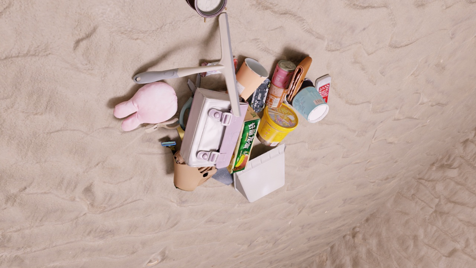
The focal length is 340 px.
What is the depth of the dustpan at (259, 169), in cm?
134.7
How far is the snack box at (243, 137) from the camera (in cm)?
107.0
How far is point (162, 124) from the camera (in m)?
0.93
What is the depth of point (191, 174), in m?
1.03
